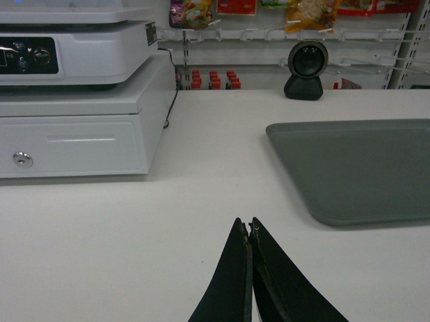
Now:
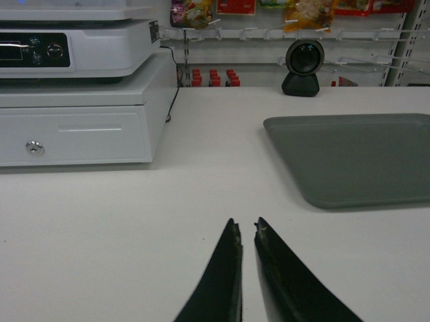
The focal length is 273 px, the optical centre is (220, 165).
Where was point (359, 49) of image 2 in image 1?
[362, 50]
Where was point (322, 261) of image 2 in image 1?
[333, 289]
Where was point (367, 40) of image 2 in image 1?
[371, 41]
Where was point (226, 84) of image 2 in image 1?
[227, 86]
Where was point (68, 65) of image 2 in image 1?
[56, 71]
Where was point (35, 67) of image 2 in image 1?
[21, 74]
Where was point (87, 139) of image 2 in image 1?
[78, 149]
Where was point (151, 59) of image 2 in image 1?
[147, 63]
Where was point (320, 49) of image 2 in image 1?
[324, 51]
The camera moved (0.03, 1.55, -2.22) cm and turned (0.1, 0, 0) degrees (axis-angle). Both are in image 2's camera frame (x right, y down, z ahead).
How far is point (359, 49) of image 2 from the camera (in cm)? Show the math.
In image 1: (362, 50)
Lens distortion: small
With the camera's turn undone = (362, 50) rotated by (-0.1, 0, 0) degrees = (362, 51)
Disparity in x = 362 - 359 = 3 px, too small to triangulate
Depth by eye ~ 116.8 cm
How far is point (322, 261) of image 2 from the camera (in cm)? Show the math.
In image 1: (333, 289)
Lens distortion: small
With the camera's turn undone = (333, 289) rotated by (-0.1, 0, 0) degrees = (333, 290)
Disparity in y = 290 - 261 = 29 px
Pixels from centre = 290 - 165 = 125 px
Depth = (focal length * move down - pixels from centre * move ahead) / disparity = (273 * 1.55 - 125 * (-2.22)) / 29 = (423.15 - (-277.5)) / 29 = 700.65 / 29 = 24.2 cm
